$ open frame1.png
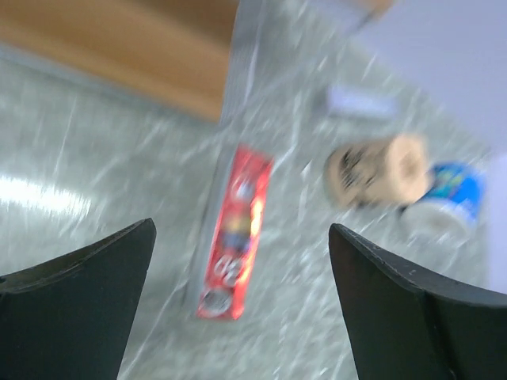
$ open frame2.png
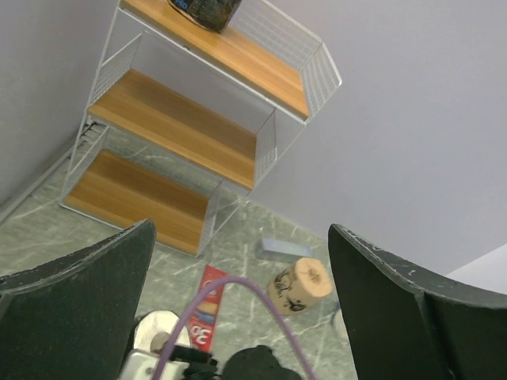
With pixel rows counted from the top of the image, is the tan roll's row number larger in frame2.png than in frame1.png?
Yes

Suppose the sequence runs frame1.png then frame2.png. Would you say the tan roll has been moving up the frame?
No

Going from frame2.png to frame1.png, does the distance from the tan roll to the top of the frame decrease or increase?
Decrease

